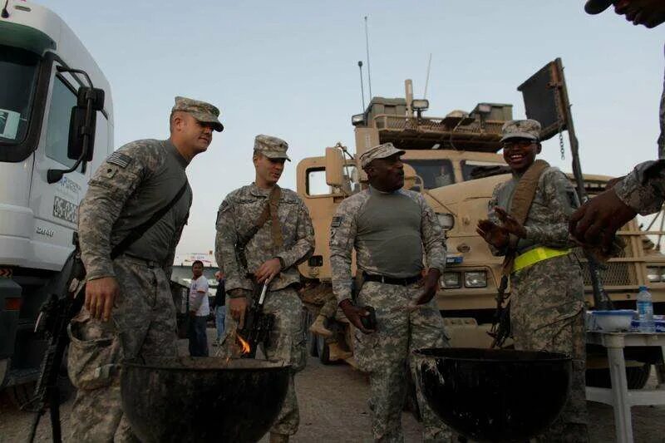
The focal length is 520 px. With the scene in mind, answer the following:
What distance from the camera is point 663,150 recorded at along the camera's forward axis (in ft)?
4.68

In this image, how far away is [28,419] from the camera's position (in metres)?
4.57

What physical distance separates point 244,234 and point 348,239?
2.23ft

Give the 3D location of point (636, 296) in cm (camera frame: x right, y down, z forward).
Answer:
(258, 64, 446)

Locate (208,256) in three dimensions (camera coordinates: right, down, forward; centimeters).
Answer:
(-479, 135, 2022)

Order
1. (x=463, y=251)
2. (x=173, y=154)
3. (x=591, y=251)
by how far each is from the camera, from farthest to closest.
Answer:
(x=463, y=251), (x=173, y=154), (x=591, y=251)

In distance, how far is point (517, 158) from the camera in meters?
3.25

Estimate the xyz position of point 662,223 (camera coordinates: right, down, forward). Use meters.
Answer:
(3.03, 0.02, 4.81)

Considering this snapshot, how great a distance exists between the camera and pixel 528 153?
10.6ft

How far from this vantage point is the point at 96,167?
5.30 m

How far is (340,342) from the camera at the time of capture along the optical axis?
581 centimetres

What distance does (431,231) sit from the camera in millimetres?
3432

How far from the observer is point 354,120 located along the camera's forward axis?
744cm

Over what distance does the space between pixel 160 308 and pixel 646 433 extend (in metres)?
3.72

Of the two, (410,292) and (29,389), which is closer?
(410,292)

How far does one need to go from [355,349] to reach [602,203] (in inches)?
82.5

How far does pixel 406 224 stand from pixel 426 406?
42.7 inches

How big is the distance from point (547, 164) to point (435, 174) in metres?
2.88

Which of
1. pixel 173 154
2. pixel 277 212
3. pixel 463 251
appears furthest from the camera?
pixel 463 251

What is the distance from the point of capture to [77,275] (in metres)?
2.50

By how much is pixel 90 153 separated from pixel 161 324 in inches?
75.8

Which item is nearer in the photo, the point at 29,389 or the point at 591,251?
the point at 591,251

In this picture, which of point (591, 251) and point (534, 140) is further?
point (534, 140)
